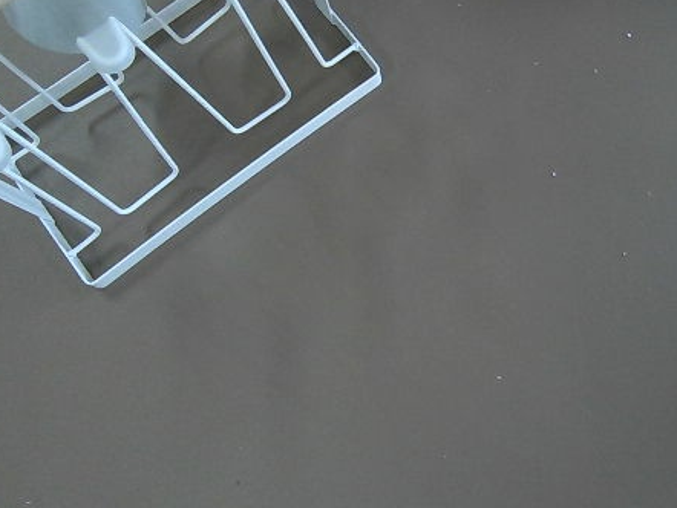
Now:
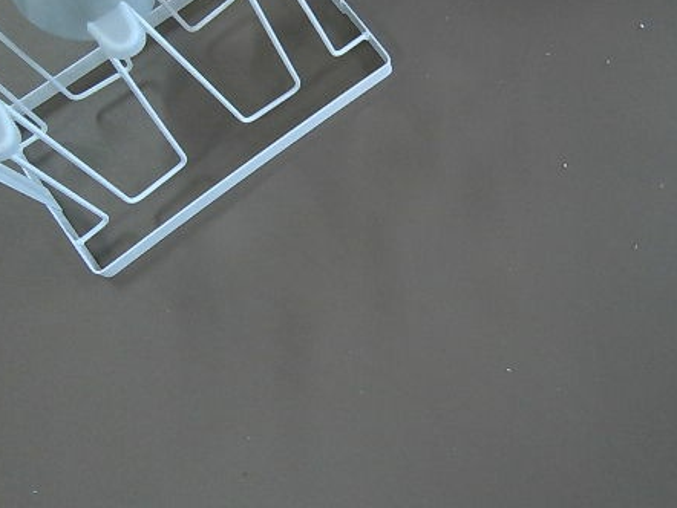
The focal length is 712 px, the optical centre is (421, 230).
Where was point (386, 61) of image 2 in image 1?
[376, 72]
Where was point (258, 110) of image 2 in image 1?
[248, 122]
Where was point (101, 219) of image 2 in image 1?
[93, 230]
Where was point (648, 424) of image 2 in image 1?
[638, 431]
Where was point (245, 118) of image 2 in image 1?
[236, 129]
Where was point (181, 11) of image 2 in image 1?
[171, 23]
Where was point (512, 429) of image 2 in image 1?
[503, 436]
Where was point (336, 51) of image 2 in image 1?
[326, 62]
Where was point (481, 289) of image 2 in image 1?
[471, 298]
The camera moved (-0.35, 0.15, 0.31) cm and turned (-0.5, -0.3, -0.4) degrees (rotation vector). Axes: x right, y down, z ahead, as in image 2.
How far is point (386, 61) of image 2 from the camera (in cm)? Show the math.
In image 1: (376, 72)
Lens distortion: small
With the camera's turn undone = (376, 72) rotated by (0.5, 0.3, 0.4) degrees = (381, 65)
Disparity in x = 381 - 386 = -5 px, too small to triangulate
Depth by eye ~ 46.6 cm
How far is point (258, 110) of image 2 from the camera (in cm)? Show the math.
In image 1: (248, 122)
Lens distortion: small
With the camera's turn undone = (248, 122) rotated by (0.5, 0.3, 0.4) degrees = (252, 115)
Disparity in x = 252 - 258 = -6 px, too small to triangulate
Depth by eye ~ 46.3 cm
